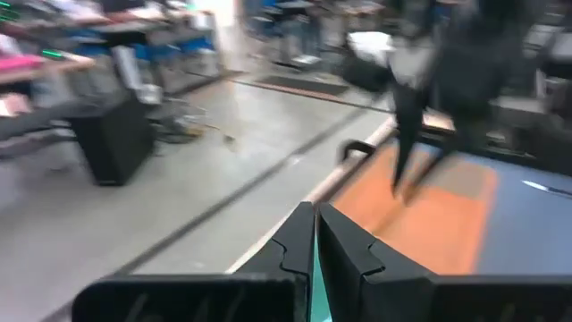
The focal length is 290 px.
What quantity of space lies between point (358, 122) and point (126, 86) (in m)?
2.46

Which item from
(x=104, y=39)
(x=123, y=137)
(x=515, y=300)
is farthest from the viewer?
(x=104, y=39)

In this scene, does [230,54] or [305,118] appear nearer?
[305,118]

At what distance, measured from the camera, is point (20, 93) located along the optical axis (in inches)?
92.37

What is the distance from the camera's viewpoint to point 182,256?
1531mm

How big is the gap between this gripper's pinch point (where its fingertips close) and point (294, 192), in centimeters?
185.5

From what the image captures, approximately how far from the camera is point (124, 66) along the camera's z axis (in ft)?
9.79

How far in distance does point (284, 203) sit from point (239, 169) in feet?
1.84

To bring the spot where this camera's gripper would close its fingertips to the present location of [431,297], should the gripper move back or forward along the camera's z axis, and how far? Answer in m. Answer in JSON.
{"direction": "back", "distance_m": 0.073}

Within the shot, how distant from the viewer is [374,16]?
4807 millimetres

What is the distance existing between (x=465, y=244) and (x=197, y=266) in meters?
1.34

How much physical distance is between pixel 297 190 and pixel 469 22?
178.3 cm

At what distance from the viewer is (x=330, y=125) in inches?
110.48

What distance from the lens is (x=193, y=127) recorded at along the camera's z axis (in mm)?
2869

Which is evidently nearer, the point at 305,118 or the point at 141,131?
the point at 141,131

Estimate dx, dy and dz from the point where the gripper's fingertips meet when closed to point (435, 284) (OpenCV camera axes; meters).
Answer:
(0.008, -0.004, -0.074)

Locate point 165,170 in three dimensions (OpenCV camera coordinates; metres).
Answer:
(-0.969, 0.053, 2.278)

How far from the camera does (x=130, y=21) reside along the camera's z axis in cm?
286.6

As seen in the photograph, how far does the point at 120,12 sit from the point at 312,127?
2.00 metres

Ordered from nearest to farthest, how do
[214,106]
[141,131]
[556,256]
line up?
1. [556,256]
2. [141,131]
3. [214,106]

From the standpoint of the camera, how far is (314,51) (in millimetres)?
4707

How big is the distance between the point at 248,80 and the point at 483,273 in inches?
167.07

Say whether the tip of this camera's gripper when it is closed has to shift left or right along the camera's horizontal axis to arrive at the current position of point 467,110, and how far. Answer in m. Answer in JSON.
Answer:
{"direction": "right", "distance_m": 0.122}

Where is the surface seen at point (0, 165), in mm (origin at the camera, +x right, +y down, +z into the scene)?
(-2479, 19, 2468)

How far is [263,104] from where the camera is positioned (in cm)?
341.7

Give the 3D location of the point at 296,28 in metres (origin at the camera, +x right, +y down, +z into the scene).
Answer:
(0.122, -2.155, 4.589)

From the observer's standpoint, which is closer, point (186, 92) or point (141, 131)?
point (141, 131)
